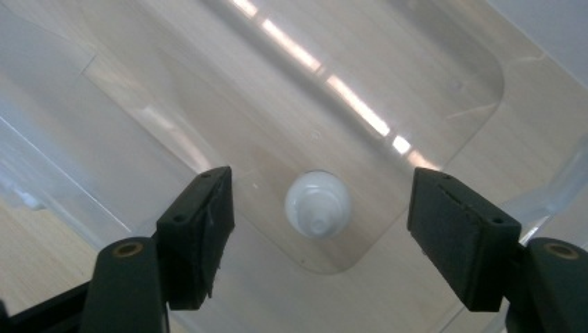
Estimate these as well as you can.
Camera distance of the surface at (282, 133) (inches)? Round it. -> About 8 in
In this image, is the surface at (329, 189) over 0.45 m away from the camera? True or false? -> False
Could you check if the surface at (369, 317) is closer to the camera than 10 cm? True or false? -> False
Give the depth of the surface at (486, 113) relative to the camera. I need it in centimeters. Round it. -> About 19 cm
